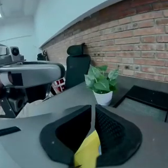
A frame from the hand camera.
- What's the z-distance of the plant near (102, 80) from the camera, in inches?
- 12.8 inches
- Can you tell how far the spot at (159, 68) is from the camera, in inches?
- 17.0 inches
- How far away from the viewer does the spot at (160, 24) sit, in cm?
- 29.0 centimetres
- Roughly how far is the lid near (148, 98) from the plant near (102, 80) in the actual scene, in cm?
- 22.8 centimetres
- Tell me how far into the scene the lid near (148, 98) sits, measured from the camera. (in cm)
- 29.3 centimetres
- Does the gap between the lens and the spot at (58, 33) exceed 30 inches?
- yes
